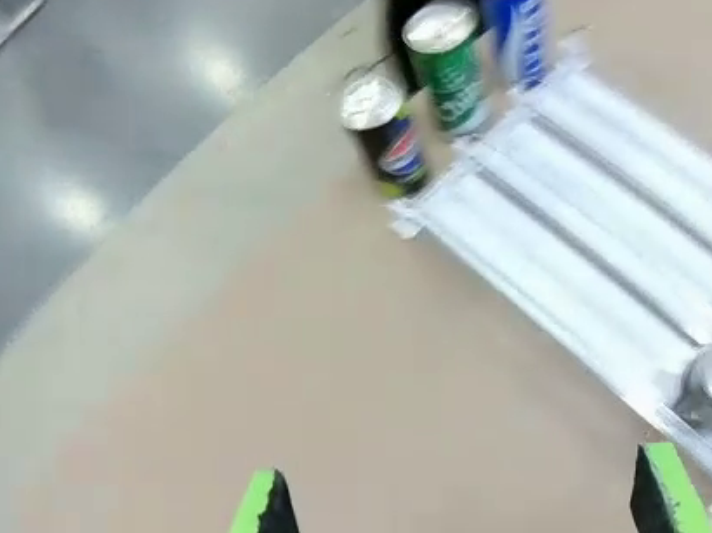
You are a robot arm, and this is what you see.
[request] which of the spot at 452,132 and the spot at 171,275 does the camera see from farther away
Tell me briefly.
[reply] Looks like the spot at 171,275.
[request] From the camera, how far is the spot at 276,169? Answer in a sentence.
[reply] Its depth is about 1.78 meters.
[request] Which one's further back, the spot at 132,35 or the spot at 502,6? Answer in a sentence.
[reply] I think the spot at 132,35.
[request] Tell me the distance from the camera to the spot at 66,42. Tell me briefly.
[reply] 2.45 meters from the camera.
[request] Depth to the spot at 506,124, please. Tell me briefly.
[reply] About 0.57 meters.
[request] I'm wondering how far the spot at 506,124 is from the spot at 502,6. Tell me briefly.
[reply] Estimated: 0.12 meters.
[request] What is the distance between the spot at 66,42 and the spot at 132,35, measured point to point? Tell me briefly.
[reply] Straight line: 0.40 meters.
